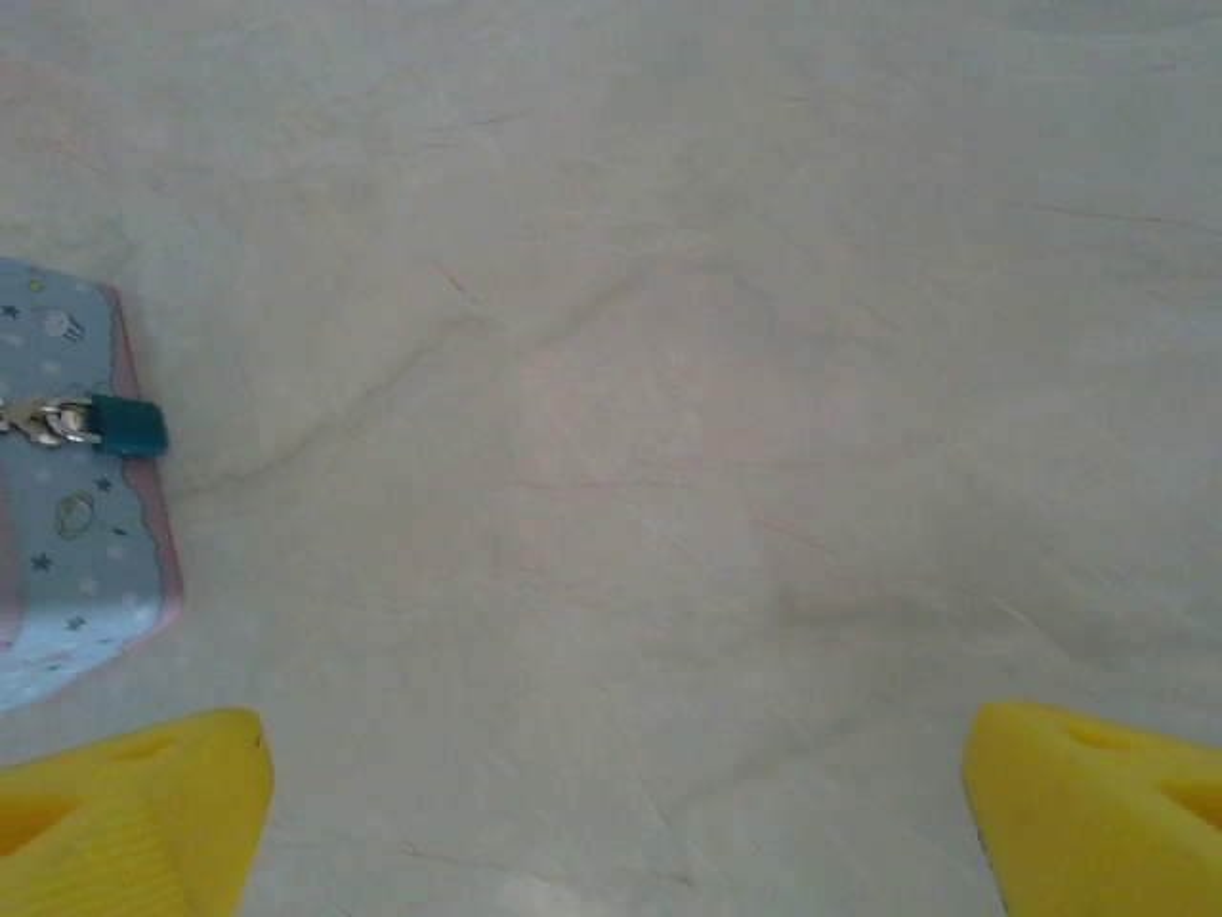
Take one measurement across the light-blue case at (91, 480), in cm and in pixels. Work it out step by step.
Physical span ≈ 17.3 cm
Edges: (91, 281), (91, 669)
Apparent span = 669 − 281 = 388 px
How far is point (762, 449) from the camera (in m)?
0.209
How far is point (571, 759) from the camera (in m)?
0.227
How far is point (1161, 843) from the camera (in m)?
0.065
